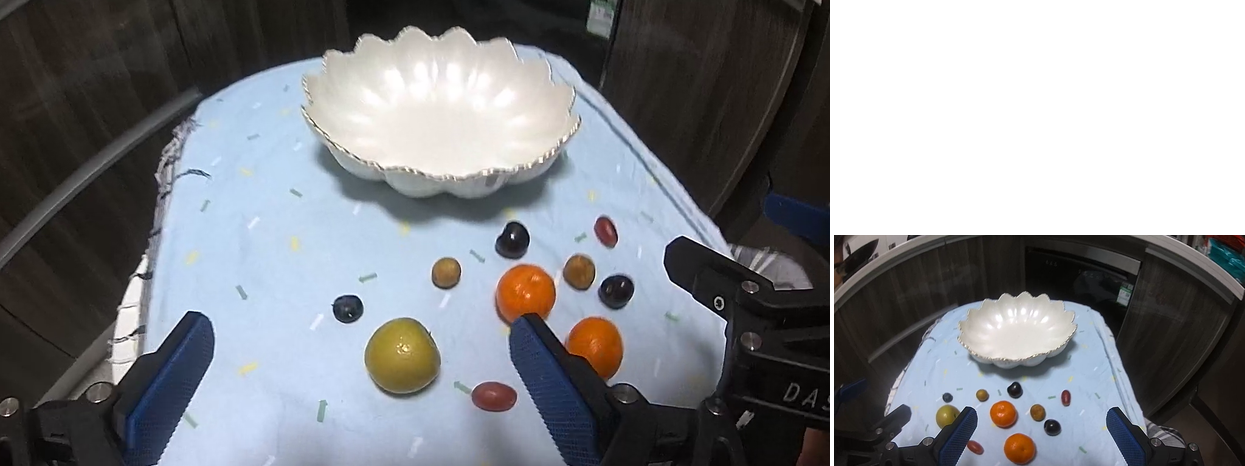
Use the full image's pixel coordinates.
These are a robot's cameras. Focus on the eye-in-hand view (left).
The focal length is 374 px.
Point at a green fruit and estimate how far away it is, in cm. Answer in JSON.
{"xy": [402, 356], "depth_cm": 20.3}
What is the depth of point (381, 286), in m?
0.28
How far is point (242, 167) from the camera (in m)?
0.39
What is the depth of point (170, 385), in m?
0.08
